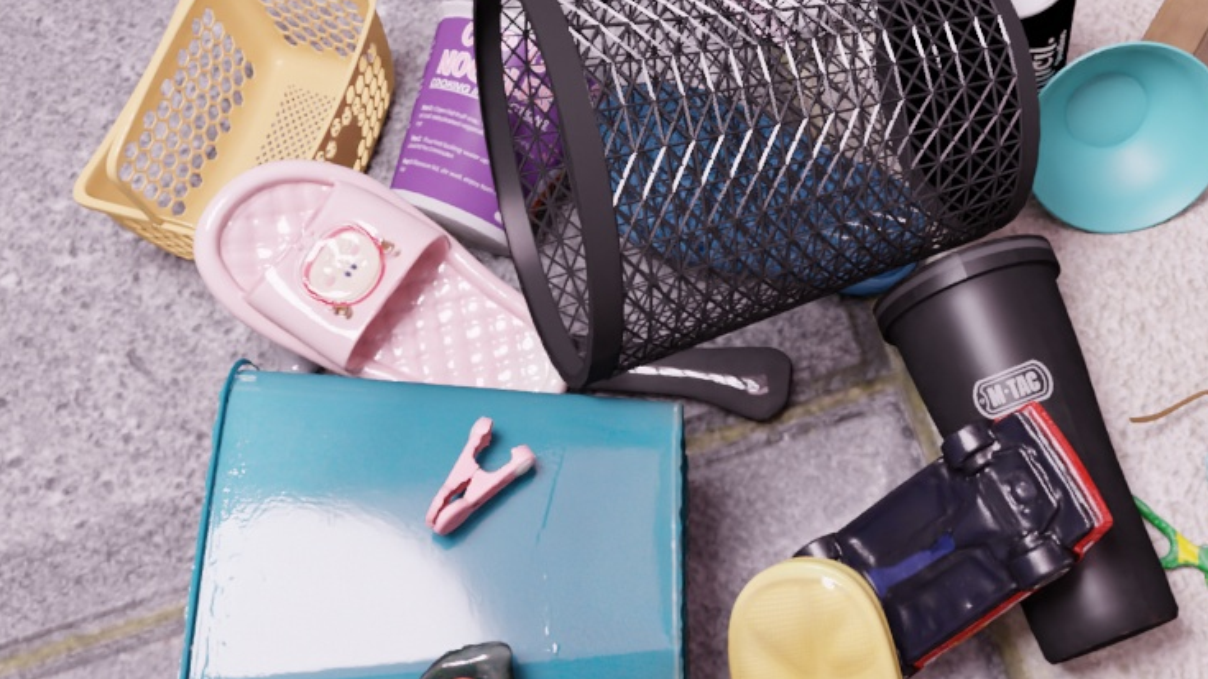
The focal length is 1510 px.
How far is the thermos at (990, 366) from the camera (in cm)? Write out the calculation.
Edges: (952, 251), (1101, 650)
Physical size parallel to the image plane ≈ 22.6 cm
Size in the image = √((1101 − 952)² + (650 − 251)²) = 426 px
Depth = focal length × physical size / size in the image = 1510 × 22.6 / 426 = 80.1 cm
